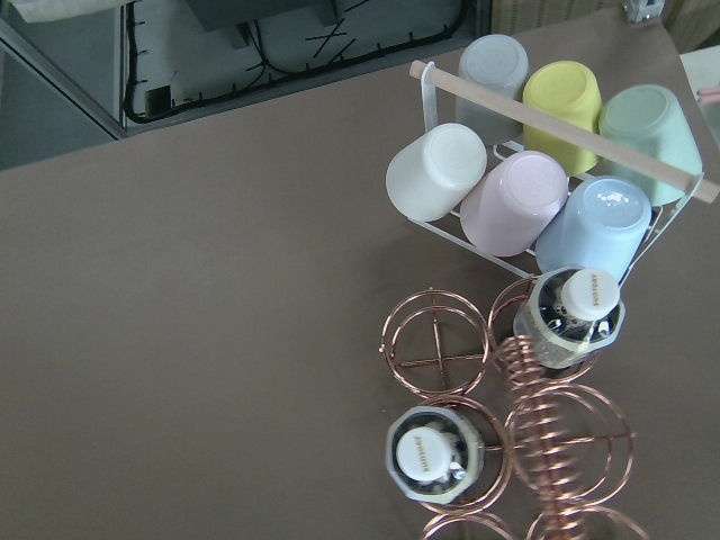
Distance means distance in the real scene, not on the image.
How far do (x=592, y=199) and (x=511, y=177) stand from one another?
62 millimetres

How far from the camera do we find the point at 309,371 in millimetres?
563

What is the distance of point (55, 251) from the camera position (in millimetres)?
671

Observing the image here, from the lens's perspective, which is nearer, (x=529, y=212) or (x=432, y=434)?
(x=432, y=434)

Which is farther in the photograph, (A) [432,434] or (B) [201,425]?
(B) [201,425]

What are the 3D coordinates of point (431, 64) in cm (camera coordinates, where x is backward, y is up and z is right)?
(-43.7, 17.4, 5.9)

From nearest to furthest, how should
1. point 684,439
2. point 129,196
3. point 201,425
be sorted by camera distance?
point 684,439
point 201,425
point 129,196

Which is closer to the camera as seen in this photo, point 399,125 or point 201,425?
point 201,425

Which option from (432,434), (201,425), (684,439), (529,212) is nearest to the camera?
(432,434)

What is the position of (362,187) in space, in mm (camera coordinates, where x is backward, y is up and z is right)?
(-617, 101, 3)

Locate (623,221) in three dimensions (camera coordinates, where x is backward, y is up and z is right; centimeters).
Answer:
(-39.1, 3.9, 19.7)

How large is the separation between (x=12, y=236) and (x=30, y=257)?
0.152 ft

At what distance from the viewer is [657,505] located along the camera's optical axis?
46.4 cm

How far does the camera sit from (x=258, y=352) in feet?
1.91

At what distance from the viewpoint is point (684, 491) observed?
464mm

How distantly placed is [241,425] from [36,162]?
47.7 cm

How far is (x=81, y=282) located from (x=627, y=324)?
62.5 centimetres

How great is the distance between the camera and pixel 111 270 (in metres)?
0.65

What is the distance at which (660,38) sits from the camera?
596 mm

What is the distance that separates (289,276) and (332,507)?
0.25 m

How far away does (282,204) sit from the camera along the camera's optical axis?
630 mm

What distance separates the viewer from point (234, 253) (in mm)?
623

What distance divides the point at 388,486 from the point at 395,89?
456 millimetres
